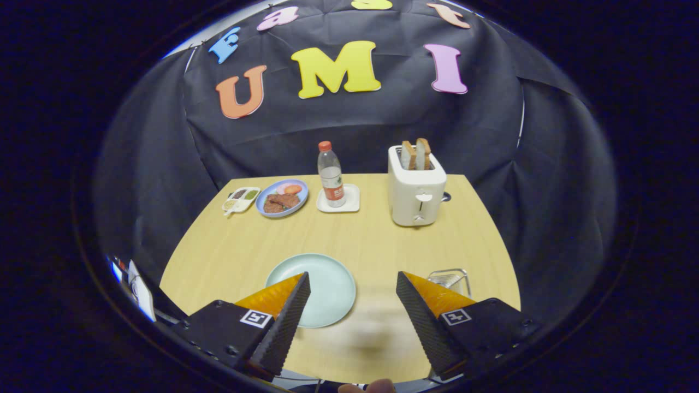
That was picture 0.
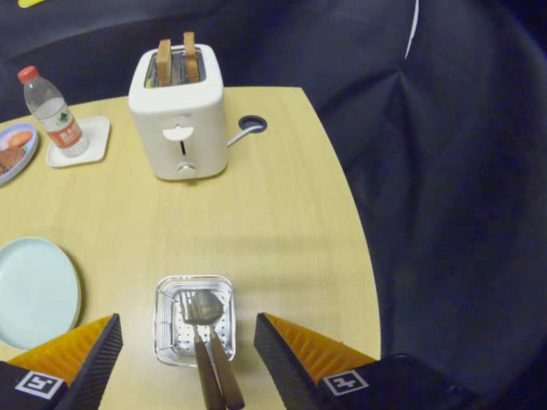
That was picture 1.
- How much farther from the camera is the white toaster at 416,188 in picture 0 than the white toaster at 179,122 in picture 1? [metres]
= 0.07
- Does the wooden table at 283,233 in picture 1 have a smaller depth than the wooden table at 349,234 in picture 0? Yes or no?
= Yes.
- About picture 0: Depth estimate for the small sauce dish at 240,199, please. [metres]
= 0.61
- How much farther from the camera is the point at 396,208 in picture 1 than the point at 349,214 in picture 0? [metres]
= 0.23
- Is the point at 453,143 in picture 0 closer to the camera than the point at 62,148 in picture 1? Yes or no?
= No.
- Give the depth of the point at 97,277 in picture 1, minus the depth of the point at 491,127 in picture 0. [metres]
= -0.26
